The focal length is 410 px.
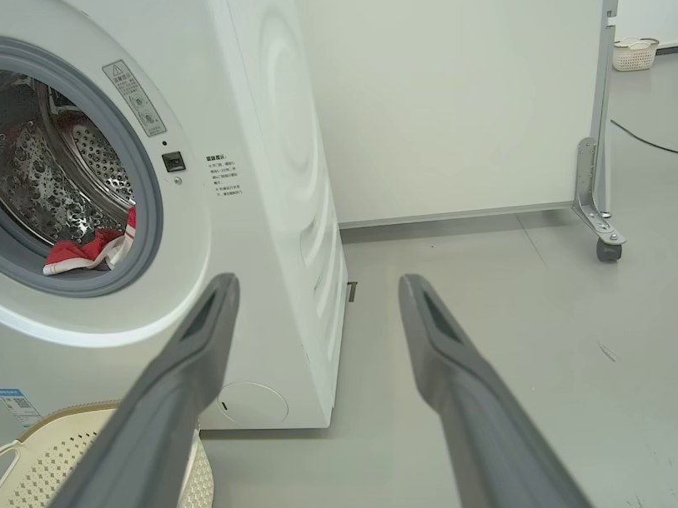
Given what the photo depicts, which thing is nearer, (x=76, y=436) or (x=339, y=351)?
(x=76, y=436)

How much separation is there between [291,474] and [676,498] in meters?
0.497

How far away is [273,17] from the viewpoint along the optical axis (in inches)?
21.86

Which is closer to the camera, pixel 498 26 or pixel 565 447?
pixel 565 447

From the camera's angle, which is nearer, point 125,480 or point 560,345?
point 125,480

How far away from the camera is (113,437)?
6.5cm

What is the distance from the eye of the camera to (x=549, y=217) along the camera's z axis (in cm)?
118.8

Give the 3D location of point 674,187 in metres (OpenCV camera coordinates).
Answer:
(0.938, -0.186, 1.234)

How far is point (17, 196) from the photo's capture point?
59.2 cm

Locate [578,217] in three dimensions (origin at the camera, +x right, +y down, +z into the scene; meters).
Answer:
(0.634, -0.097, 1.164)

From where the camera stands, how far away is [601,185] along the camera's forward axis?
1056 mm

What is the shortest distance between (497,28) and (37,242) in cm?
93.4

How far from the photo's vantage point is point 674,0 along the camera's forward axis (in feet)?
8.099

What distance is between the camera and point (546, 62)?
911 millimetres

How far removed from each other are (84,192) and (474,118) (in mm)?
817

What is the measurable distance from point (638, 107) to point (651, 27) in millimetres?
1067

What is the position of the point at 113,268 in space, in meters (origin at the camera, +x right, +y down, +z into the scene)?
(-0.304, 0.018, 0.535)

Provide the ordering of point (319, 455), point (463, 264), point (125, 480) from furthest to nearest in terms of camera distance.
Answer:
point (463, 264) > point (319, 455) > point (125, 480)

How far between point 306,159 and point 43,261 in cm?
43.1

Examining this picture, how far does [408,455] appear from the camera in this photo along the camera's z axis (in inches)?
24.10

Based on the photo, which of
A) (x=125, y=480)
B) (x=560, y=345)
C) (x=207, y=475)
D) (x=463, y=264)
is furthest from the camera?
(x=463, y=264)

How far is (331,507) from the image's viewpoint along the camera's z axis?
55.2 cm

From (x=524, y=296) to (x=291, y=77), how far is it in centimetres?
64.4
